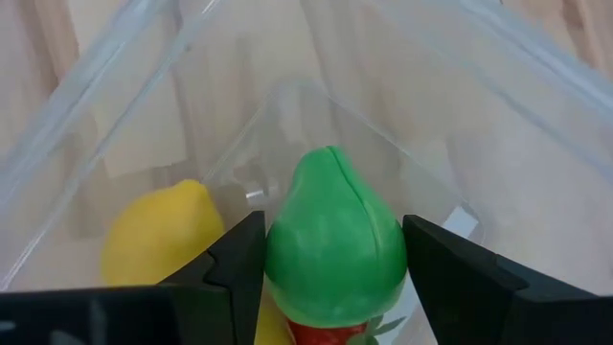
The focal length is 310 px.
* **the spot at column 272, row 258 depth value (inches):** 4
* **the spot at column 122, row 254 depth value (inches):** 4
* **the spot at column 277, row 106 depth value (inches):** 6
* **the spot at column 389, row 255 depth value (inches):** 4
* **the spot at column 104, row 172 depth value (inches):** 6
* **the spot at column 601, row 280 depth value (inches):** 5
